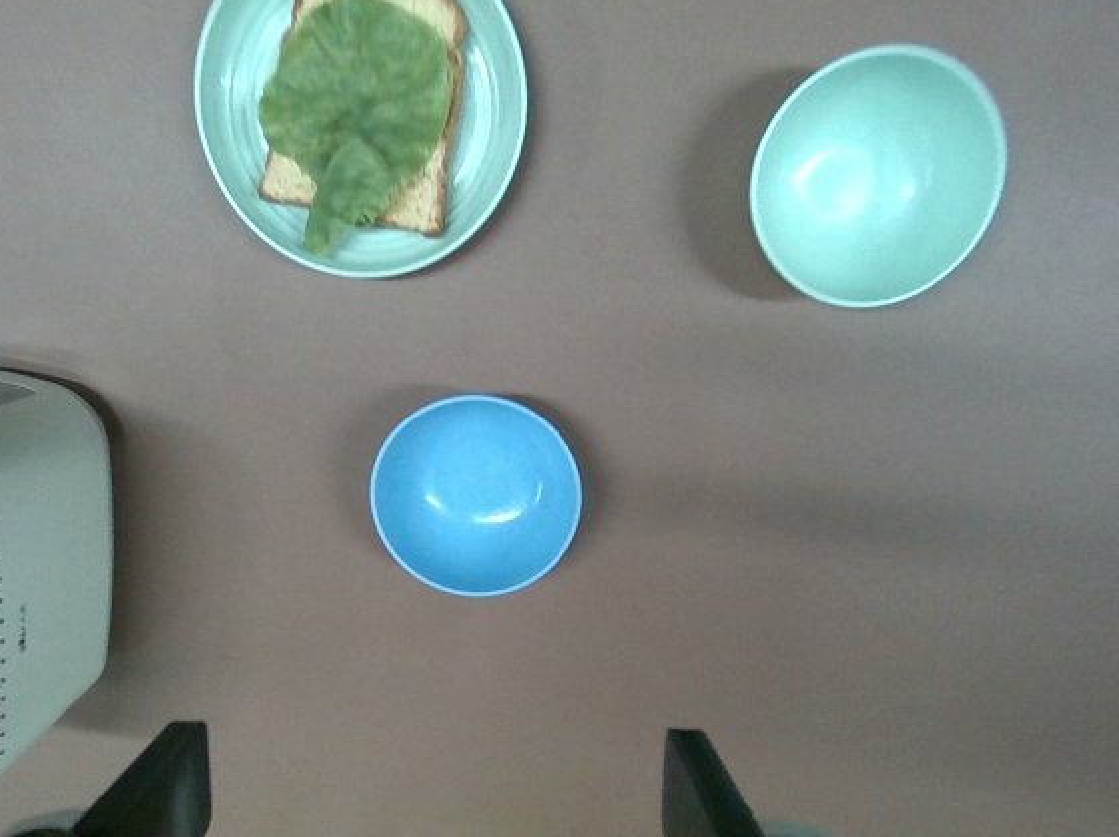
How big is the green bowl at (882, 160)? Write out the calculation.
Physical size: about 13.2 cm
Endpoints: (795, 92), (962, 258)
Size in the image = sqrt((962 - 795)^2 + (258 - 92)^2) = 235 px
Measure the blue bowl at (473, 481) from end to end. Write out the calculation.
Physical size: about 13.7 cm
Endpoints: (372, 495), (581, 495)
Size in the image = 581 - 372 = 209 px
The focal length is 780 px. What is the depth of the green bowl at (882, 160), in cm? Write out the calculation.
Depth = focal length * physical size / size in the image = 780 * 13.2 / 235 = 43.8 cm
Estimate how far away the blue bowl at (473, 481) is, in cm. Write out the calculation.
Depth = focal length * physical size / size in the image = 780 * 13.7 / 209 = 51.1 cm
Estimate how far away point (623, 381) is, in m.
0.518
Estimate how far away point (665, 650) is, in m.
0.572
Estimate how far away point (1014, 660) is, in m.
0.552
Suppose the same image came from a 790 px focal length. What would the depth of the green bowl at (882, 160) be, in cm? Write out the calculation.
Depth = focal length * physical size / size in the image = 790 * 13.2 / 235 = 44.4 cm
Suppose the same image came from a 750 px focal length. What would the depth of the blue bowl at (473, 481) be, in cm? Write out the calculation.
Depth = focal length * physical size / size in the image = 750 * 13.7 / 209 = 49.2 cm
